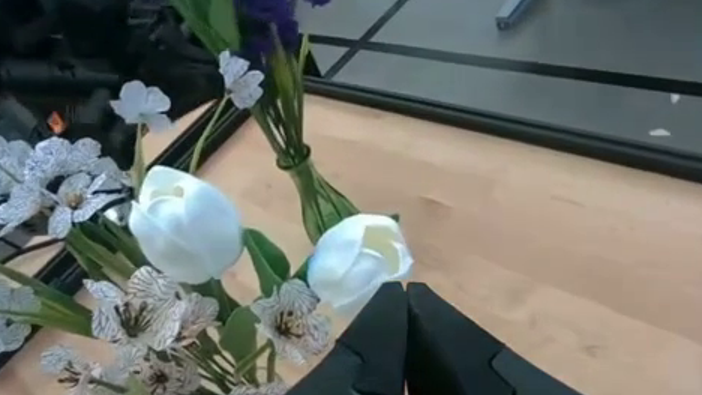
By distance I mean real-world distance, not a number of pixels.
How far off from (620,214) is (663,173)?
2.54 inches

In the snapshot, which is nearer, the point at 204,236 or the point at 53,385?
the point at 204,236

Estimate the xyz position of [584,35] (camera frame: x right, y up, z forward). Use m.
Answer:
(0.969, 0.672, 2.006)

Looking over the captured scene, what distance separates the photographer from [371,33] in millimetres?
2543

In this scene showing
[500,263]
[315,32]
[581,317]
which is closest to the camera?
[581,317]

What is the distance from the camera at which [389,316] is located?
83 millimetres

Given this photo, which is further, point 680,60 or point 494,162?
point 680,60

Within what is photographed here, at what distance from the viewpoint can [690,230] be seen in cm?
42.3

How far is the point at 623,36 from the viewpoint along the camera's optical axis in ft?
6.310

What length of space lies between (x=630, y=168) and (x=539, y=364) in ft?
0.758

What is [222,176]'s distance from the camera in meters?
0.710

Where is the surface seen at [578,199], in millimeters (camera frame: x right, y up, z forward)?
(230, -2, 484)

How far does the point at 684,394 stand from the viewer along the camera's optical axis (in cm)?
34.4

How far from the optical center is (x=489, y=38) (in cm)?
219.9

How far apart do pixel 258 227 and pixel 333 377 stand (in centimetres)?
56.6

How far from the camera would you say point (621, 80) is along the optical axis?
1776 millimetres

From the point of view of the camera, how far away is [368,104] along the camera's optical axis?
2.300 feet

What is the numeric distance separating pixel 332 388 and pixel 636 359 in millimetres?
399

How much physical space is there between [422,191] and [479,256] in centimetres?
11.4

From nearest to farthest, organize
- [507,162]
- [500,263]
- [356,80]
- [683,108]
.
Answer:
[500,263], [507,162], [683,108], [356,80]

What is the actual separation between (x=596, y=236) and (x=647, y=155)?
103 millimetres

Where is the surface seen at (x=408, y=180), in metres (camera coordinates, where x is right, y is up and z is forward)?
(0.069, 0.019, 0.581)

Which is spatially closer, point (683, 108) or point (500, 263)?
point (500, 263)
